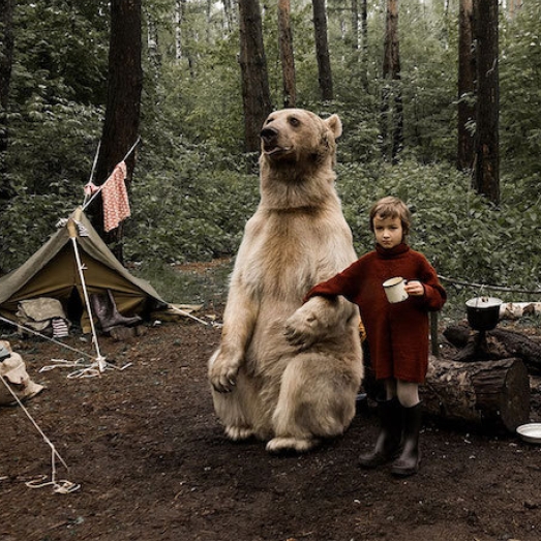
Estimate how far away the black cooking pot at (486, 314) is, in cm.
452.7
